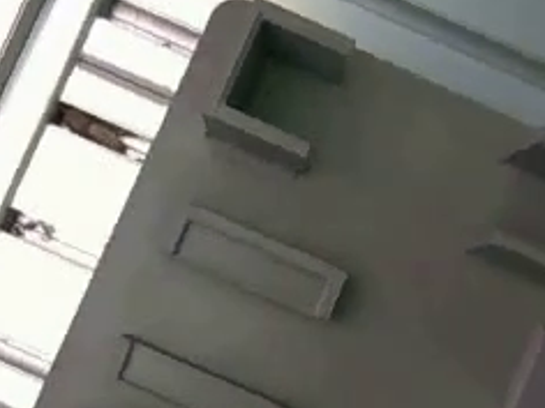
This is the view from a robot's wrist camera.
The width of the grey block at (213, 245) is 0.7 inches.
